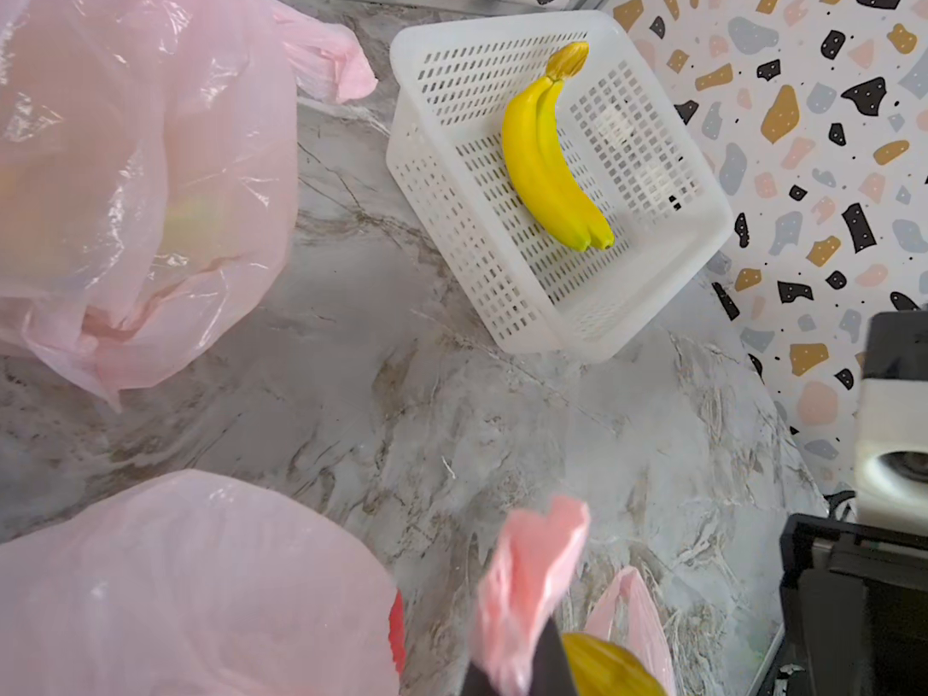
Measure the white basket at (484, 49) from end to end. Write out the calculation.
Real size ≈ 26.5 cm
Endpoints: (459, 21), (646, 322)
Size in pixels = √((646 - 459)² + (322 - 21)²) = 354 px
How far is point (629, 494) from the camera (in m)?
0.526
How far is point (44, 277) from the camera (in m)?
0.213
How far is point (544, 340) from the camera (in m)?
0.417
